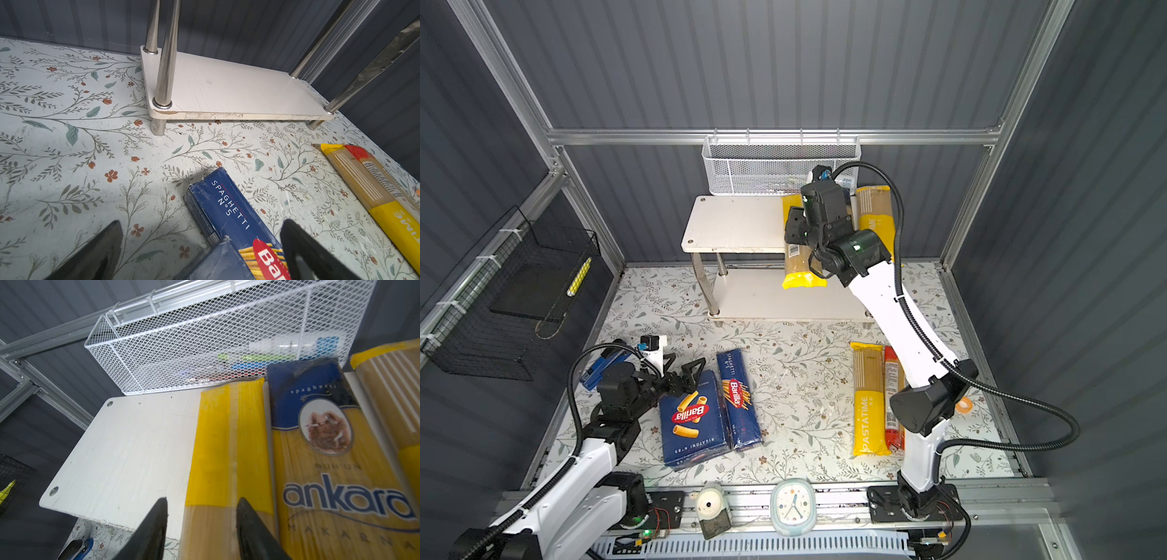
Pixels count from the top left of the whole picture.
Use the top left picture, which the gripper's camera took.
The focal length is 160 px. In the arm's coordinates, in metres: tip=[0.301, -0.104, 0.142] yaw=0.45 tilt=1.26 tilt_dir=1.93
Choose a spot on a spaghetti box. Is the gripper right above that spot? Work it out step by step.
Spaghetti box: at (230, 206)
Going straight down, the gripper lands at: (168, 268)
Gap right in the image ~ 0.066 m
Gap up in the image ~ 0.056 m
Image right, in the arm's axes = (cos(yaw), sin(yaw)) = (cos(0.45), sin(0.45)) = (0.900, 0.435)
Image up, in the arm's axes = (-sin(yaw), cos(yaw)) = (-0.435, 0.900)
Move = gap right * image right + gap up * image up = 0.066 * (0.900, 0.435) + 0.056 * (-0.435, 0.900) = (0.035, 0.079) m
New position = tip + move = (0.301, -0.104) + (0.035, 0.079) = (0.336, -0.025) m
Distance to move = sqrt(0.035**2 + 0.079**2) = 0.086 m
Lined up (within 0.02 m)? 0.086 >= 0.02, so no
